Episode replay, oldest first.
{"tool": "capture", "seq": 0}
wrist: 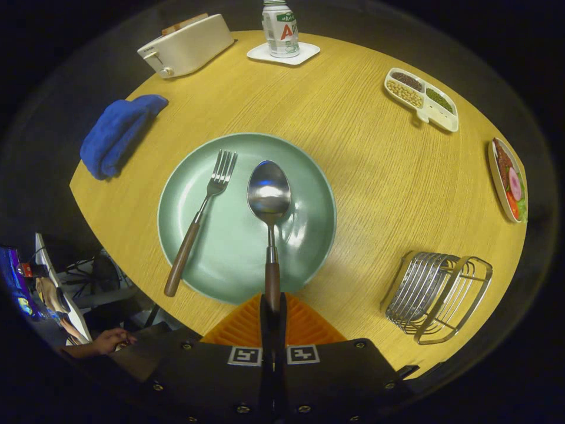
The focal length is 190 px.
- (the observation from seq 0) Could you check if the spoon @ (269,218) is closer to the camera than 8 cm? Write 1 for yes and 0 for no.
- 0
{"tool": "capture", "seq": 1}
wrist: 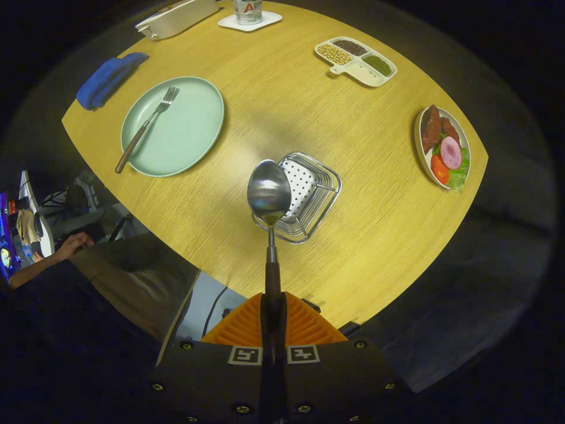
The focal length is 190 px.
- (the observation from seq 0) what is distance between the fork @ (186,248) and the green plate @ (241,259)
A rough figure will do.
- 6 cm
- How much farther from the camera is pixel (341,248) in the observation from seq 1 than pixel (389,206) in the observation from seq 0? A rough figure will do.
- 13 cm
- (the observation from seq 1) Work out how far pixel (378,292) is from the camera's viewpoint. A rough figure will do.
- 36 cm
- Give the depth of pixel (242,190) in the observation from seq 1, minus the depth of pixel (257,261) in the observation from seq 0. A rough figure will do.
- 11 cm
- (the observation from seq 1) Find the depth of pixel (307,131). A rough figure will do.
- 29 cm
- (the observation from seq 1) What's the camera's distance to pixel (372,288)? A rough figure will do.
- 36 cm
